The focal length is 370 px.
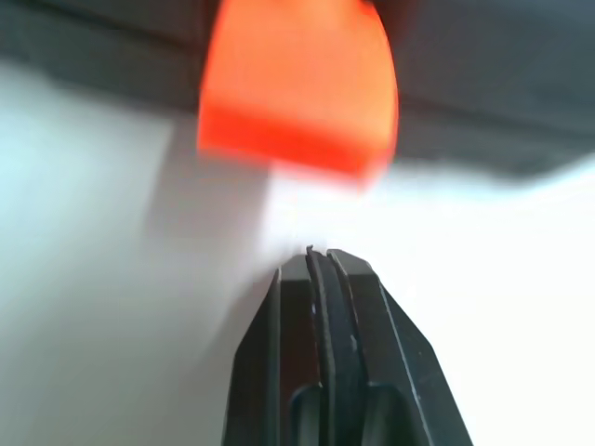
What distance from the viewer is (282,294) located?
70 millimetres

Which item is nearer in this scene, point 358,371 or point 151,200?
point 358,371

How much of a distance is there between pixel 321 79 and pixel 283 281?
3.7cm

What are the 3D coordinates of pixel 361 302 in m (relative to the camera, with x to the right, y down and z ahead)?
(0.011, 0.014, 0.066)

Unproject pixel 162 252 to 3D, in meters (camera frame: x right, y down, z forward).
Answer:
(-0.035, 0.007, 0.094)

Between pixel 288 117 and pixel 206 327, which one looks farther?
pixel 206 327

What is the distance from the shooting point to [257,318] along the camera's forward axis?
0.068m

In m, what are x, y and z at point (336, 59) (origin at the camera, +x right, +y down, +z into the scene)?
(0.006, -0.027, 0.060)

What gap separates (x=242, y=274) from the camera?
0.097m

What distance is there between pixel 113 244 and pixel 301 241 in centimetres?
4.9

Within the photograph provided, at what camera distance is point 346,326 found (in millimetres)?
66

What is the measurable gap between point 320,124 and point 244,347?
4.0 cm

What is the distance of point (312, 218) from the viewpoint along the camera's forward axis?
10.7 centimetres

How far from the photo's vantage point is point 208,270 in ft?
0.313

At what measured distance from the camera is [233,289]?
0.096 metres

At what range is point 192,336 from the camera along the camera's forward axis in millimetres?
89

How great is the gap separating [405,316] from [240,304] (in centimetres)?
4.5

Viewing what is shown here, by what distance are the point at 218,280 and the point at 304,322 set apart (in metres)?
0.037

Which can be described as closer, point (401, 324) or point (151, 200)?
point (401, 324)

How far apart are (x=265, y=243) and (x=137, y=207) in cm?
3.5

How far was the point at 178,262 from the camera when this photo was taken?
0.309ft
